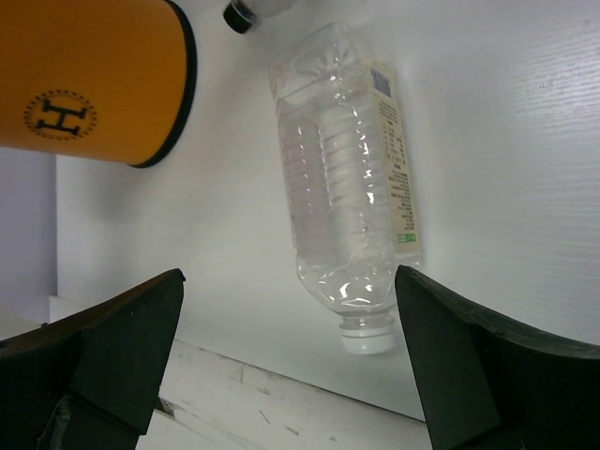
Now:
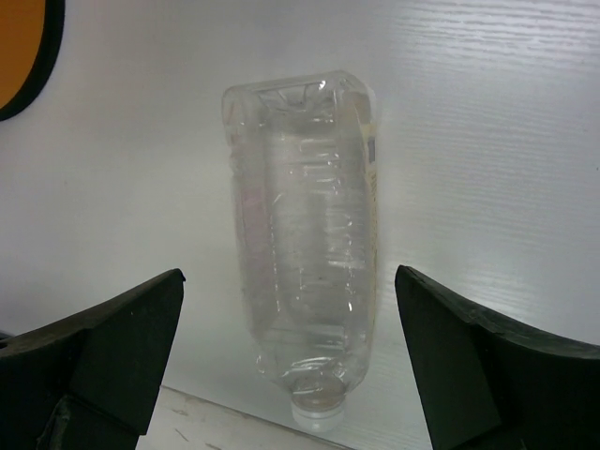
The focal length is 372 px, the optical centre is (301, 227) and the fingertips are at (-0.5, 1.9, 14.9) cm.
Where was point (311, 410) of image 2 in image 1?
[358, 329]
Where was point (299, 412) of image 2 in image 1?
[346, 334]
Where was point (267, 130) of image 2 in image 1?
[298, 88]
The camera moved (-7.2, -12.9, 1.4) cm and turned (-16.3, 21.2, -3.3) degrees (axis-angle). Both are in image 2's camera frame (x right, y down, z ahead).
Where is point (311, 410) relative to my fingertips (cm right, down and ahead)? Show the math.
Same point in image 1: (358, 329)
Lens distortion: small
With the camera's turn undone = (358, 329) rotated by (16.3, -21.2, 3.3) degrees = (215, 219)
Shift in y = 219 - 410 = -191 px
Pixels from centre = 219 - 227 = -8 px
Depth = (focal length * move down - pixels from centre * move ahead) / shift = (372 * (-12.9) - (-8) * 1.4) / (-191) = (-4798.8 - (-11.2)) / (-191) = -4787.6 / (-191) = 25.1 cm
Right of the camera = (x - centre x) * depth / focal length = (311 - 301) * 25.1 / 372 = 0.7 cm
Down from the camera = (y - centre y) * depth / focal length = (410 - 227) * 25.1 / 372 = 12.3 cm
Offset = (right, down, depth) - fingertips = (0.7, 12.3, 25.1) - (-0.5, 1.9, 14.9) = (1.2, 10.4, 10.2) cm
Would the fingertips close on that exact spot? no
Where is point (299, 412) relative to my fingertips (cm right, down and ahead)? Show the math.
Same point in image 1: (346, 334)
Lens distortion: small
With the camera's turn undone = (346, 334) rotated by (16.3, -21.2, 3.3) degrees = (203, 224)
Shift in y = 224 - 412 = -188 px
Pixels from centre = 224 - 227 = -3 px
Depth = (focal length * move down - pixels from centre * move ahead) / shift = (372 * (-12.9) - (-3) * 1.4) / (-188) = (-4798.8 - (-4.2)) / (-188) = -4794.6 / (-188) = 25.5 cm
Right of the camera = (x - centre x) * depth / focal length = (299 - 301) * 25.5 / 372 = -0.1 cm
Down from the camera = (y - centre y) * depth / focal length = (412 - 227) * 25.5 / 372 = 12.7 cm
Offset = (right, down, depth) - fingertips = (-0.1, 12.7, 25.5) - (-0.5, 1.9, 14.9) = (0.4, 10.8, 10.6) cm
Would the fingertips close on that exact spot? no
